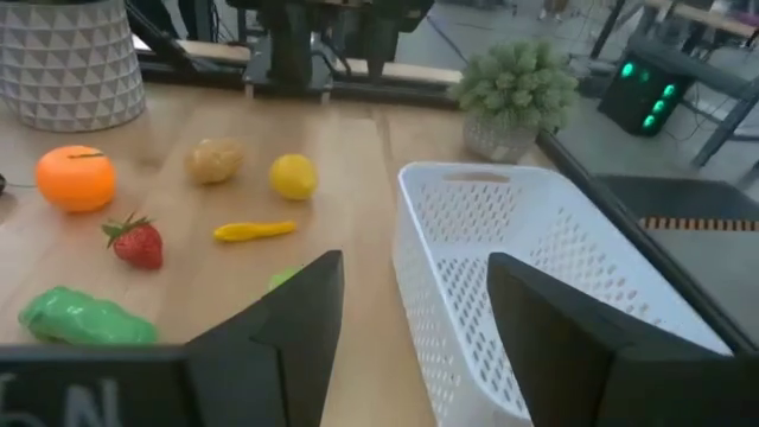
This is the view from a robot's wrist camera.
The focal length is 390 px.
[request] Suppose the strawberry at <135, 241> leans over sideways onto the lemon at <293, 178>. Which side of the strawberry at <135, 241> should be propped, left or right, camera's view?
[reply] Right
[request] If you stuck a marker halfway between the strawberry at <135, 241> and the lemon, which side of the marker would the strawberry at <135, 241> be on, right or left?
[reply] Left
